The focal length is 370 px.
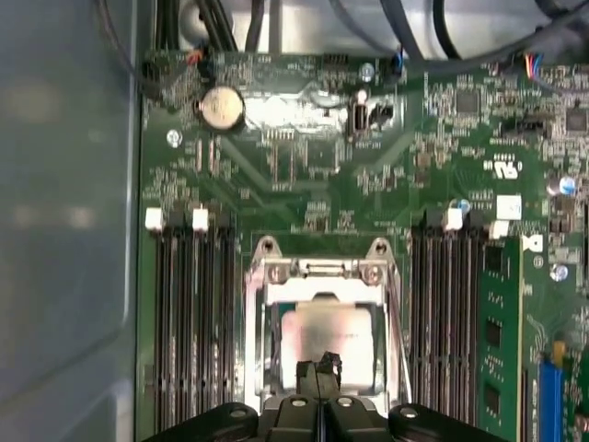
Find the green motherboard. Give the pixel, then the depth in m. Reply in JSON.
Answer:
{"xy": [305, 174], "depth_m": 0.181}

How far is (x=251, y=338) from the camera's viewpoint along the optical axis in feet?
0.579

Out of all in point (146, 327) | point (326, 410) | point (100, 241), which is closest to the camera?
point (326, 410)

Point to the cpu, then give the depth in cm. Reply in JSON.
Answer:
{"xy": [336, 331], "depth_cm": 17.2}

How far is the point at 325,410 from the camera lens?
4.61 inches

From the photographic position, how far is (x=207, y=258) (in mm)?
175

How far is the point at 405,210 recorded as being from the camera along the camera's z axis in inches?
7.20

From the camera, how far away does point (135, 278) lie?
0.572ft

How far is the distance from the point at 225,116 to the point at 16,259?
0.106 metres

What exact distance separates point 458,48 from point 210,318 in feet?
0.639

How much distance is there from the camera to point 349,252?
0.181 metres

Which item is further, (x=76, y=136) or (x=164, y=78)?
(x=164, y=78)

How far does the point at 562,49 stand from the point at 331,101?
0.136 metres

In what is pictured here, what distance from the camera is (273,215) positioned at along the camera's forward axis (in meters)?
0.180

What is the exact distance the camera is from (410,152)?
18.4cm

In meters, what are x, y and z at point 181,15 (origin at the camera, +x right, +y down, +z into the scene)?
(-0.061, -0.114, 0.196)

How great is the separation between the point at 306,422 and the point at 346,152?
0.124 meters

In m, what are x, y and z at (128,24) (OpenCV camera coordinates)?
(-0.075, -0.092, 0.165)

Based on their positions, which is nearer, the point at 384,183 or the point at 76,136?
the point at 76,136
